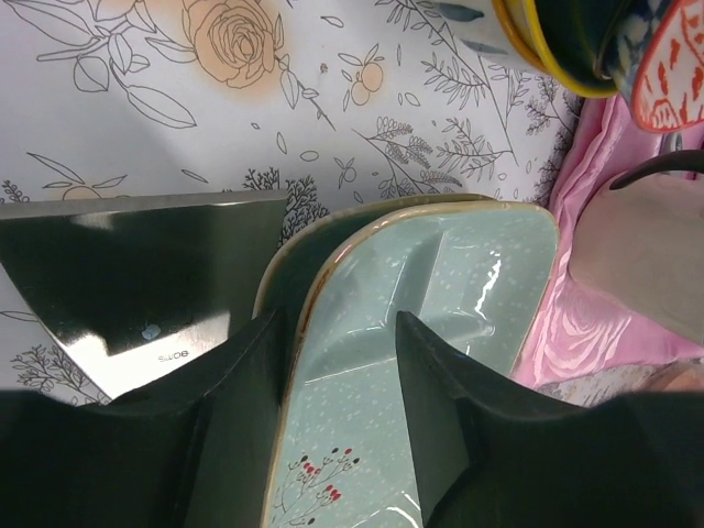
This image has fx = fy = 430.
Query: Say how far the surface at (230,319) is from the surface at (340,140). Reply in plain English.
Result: The surface at (340,140) lies at a distance from the surface at (230,319) of about 79 mm.
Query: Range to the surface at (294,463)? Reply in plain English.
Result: The surface at (294,463) has a depth from the camera of 182 mm.
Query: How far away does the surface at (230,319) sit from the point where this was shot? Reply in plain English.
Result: Relative to the camera, the surface at (230,319) sits at a depth of 163 mm.
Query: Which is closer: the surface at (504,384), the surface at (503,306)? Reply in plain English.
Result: In this photo, of the surface at (504,384) and the surface at (503,306), the one closer to the camera is the surface at (504,384).
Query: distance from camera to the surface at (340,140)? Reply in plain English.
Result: The picture puts the surface at (340,140) at a depth of 162 mm.
